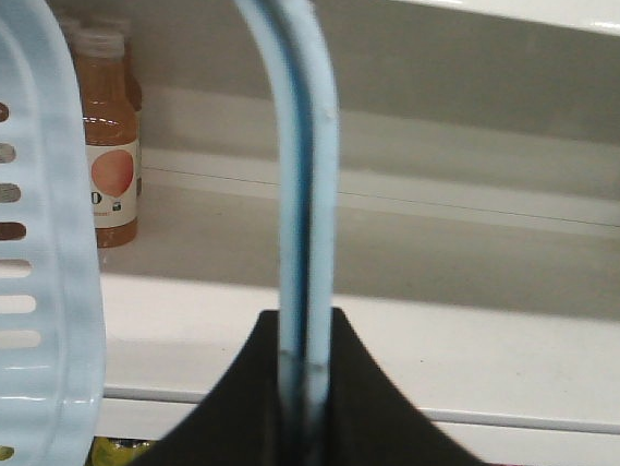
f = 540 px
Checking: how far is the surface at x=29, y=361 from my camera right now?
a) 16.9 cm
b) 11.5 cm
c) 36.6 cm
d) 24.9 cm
d)
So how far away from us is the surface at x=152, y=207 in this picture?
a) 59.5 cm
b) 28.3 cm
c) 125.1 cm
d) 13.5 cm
a)
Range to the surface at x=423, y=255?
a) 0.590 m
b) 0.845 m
a)
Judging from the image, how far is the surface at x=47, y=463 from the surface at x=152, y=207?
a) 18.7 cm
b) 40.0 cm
b)
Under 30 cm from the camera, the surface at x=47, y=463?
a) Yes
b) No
a)
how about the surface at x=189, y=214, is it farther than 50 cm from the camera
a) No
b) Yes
b)
